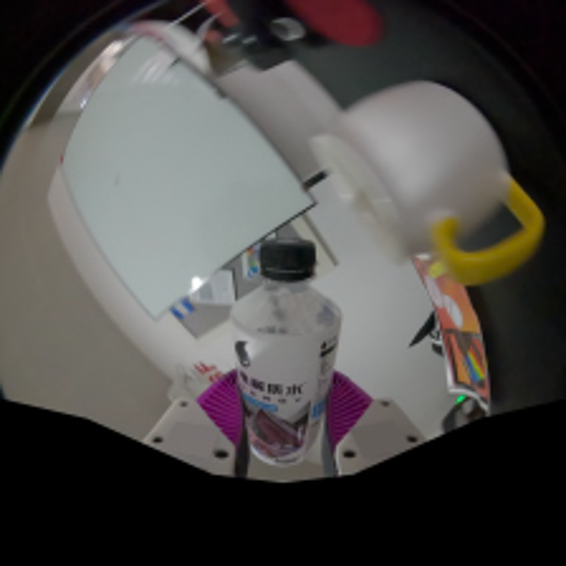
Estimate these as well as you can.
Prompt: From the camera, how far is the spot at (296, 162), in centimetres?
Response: 86.7 centimetres

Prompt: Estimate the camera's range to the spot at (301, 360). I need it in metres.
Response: 0.091 metres

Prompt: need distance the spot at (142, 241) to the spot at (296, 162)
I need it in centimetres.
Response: 71.6 centimetres

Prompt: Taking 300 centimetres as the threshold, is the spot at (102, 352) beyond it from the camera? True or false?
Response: False

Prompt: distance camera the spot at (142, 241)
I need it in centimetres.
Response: 70.9 centimetres

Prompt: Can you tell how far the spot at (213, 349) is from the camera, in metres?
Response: 1.439 metres

